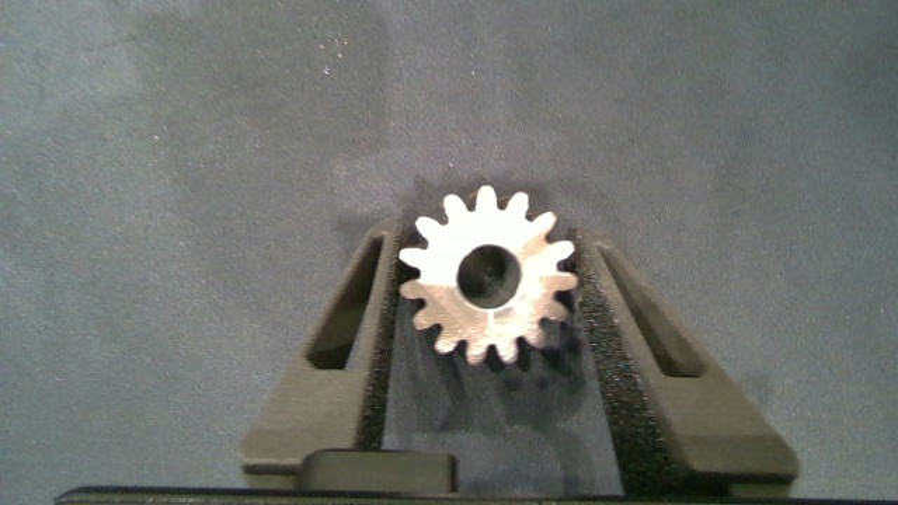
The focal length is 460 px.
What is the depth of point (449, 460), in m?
0.06
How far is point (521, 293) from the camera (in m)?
0.11
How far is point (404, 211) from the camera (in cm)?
12.8
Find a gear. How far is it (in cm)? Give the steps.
Location: (487, 285)
Edge pixels: (485, 187), (491, 345)
Size in pixels = √((491 − 485)² + (345 − 187)²) = 158 px
True size ≈ 3.9 cm
Depth = focal length × true size ÷ size in pixels = 460 × 3.9 ÷ 158 = 11.4 cm
